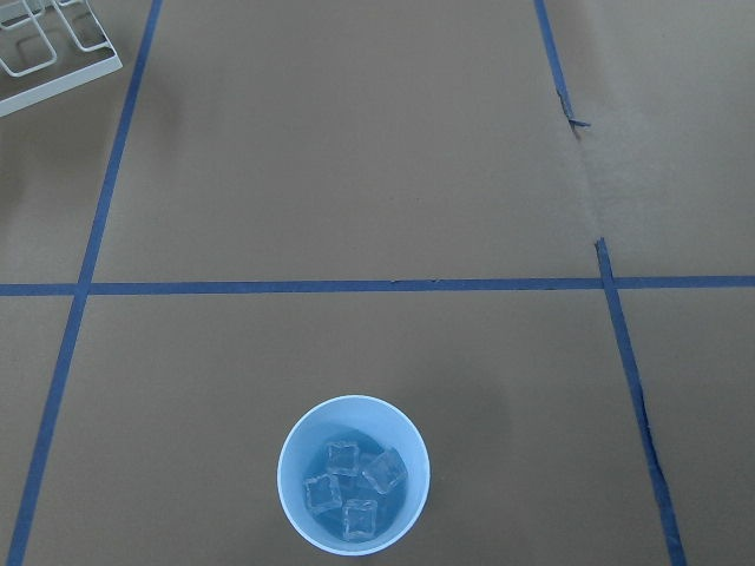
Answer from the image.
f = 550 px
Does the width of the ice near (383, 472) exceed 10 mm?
yes

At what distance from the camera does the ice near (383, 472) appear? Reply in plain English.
The ice near (383, 472) lies at roughly 327 mm from the camera.

